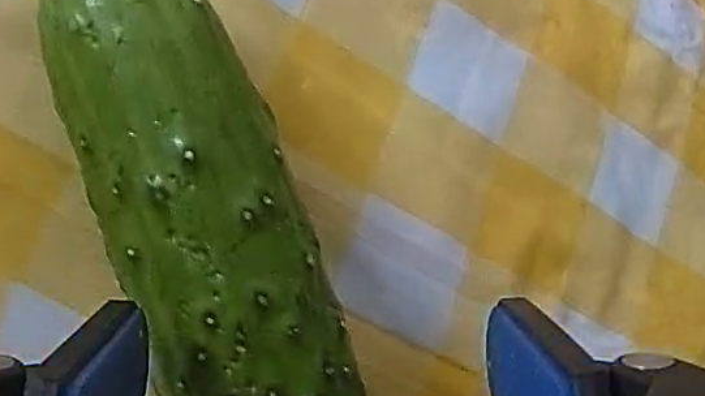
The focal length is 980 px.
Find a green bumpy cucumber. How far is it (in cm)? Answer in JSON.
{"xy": [206, 228], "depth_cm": 16.7}
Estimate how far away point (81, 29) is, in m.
0.17
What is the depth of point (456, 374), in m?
0.23
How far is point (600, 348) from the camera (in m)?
0.25
